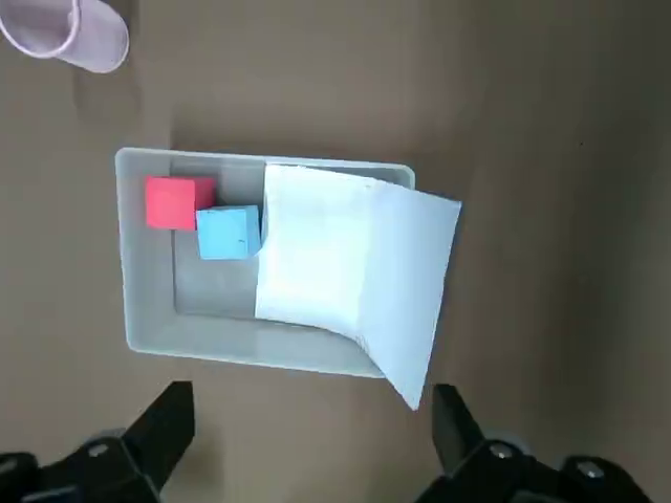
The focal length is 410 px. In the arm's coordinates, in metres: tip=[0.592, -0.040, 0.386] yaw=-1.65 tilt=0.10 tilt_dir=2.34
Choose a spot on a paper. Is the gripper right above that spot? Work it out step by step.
Paper: at (354, 254)
Going straight down, the gripper lands at: (356, 235)
Error right in the image ≈ -0.002 m
Error up in the image ≈ -0.024 m
Image right, in the arm's axes = (cos(yaw), sin(yaw)) = (cos(-1.65), sin(-1.65)) = (-0.079, -0.997)
Image up, in the arm's axes = (-sin(yaw), cos(yaw)) = (0.997, -0.079)
Move = error right · image right + error up · image up = -0.002 · (-0.079, -0.997) + (-0.024) · (0.997, -0.079) = (-0.024, 0.004) m
Goal = tip + move = (0.592, -0.040) + (-0.024, 0.004) = (0.568, -0.036) m
Distance to move = √((-0.024)² + 0.004²) = 0.024 m
Lined up (within 0.02 m)? 0.024 ≥ 0.02, so no
